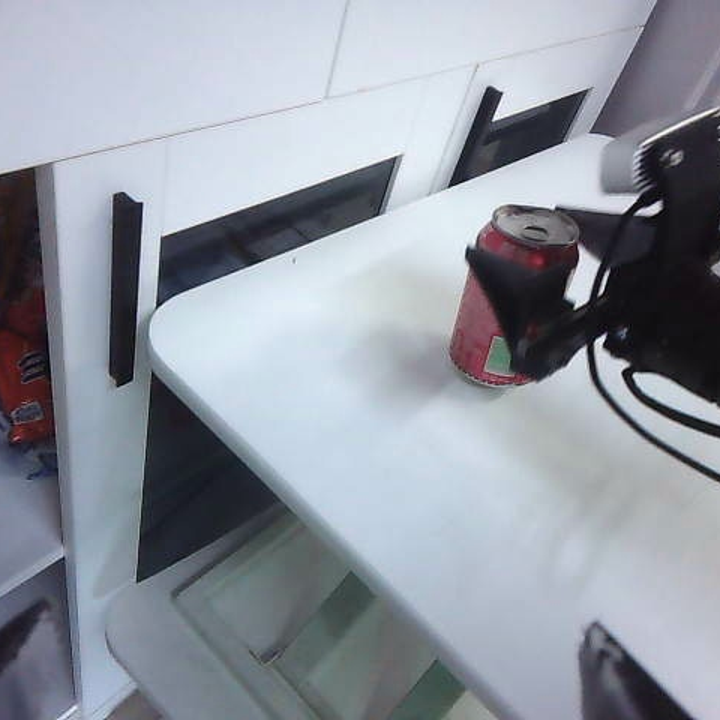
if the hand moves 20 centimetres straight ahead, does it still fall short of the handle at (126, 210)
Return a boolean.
True

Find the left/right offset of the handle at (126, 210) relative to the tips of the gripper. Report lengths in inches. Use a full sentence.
Lining my fingers up with the handle at (126, 210) takes a sideways move of 5.3 inches to the left.

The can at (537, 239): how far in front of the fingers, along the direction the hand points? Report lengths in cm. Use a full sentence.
Ignoring sideways offset, the can at (537, 239) is ahead of the fingertips along the tool axis by 32.6 centimetres.

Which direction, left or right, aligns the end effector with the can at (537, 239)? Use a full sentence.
Relative to my fingers, the can at (537, 239) is on my right.

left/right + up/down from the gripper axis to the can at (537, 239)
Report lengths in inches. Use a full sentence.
The alignment correction needed for the can at (537, 239) in the gripper's own frame is 3.9 inches to the right and 2.1 inches down.

